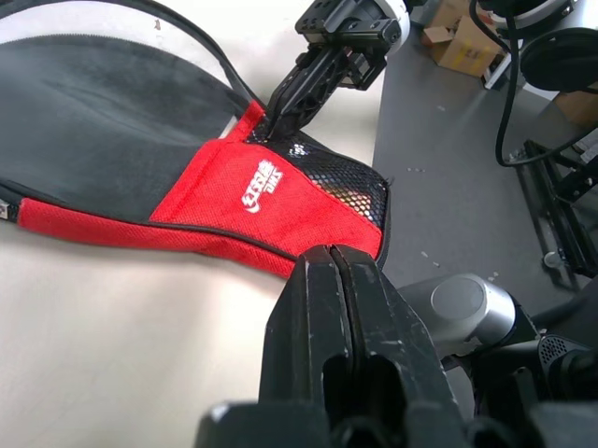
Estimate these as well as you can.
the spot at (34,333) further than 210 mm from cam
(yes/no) No.
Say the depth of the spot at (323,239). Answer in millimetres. ~207 mm.
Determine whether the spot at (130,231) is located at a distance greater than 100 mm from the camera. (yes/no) Yes.
